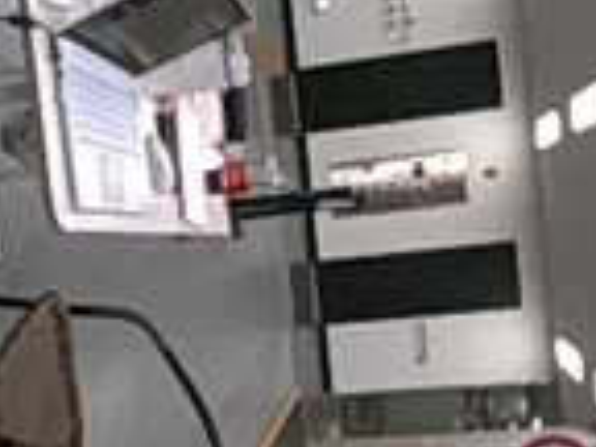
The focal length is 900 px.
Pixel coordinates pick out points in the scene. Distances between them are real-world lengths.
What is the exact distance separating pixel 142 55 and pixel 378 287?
8.50m

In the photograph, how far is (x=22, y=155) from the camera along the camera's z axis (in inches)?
63.46

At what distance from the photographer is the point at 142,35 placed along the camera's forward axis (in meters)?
1.36

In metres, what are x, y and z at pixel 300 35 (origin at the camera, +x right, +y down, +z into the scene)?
(-0.014, -1.873, 9.198)

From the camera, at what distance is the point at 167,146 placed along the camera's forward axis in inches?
68.61

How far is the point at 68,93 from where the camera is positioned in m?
1.23

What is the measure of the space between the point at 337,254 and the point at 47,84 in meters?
8.70

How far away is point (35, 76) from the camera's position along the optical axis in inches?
45.47

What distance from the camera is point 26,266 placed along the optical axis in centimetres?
274.7

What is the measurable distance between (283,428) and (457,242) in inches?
121.32

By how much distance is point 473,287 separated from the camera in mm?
9765

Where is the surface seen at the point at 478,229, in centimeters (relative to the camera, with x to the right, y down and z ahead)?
(183.1, 8.1, 966.6)

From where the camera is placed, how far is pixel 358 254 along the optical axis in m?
9.80

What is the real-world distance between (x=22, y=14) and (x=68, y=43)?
0.11 m

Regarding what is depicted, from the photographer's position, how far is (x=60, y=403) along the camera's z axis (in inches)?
70.76

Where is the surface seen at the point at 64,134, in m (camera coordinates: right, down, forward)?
(-0.318, -0.120, 1.199)
